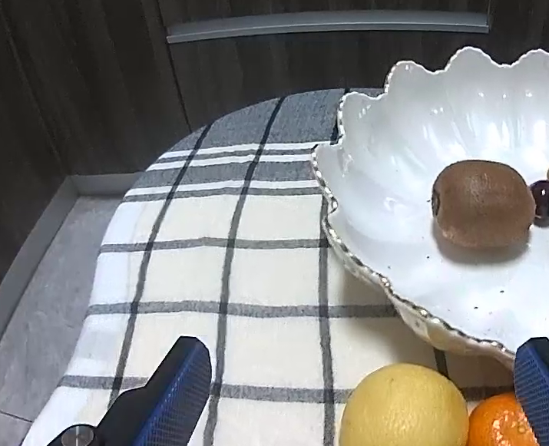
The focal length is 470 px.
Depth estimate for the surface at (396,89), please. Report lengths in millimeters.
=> 330 mm
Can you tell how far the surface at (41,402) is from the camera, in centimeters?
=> 79.2 cm
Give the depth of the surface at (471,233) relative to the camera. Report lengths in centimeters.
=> 25.2 cm
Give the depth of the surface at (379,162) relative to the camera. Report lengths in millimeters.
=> 315 mm
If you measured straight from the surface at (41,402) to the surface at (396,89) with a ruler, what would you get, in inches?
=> 33.2 in
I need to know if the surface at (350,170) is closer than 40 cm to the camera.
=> yes
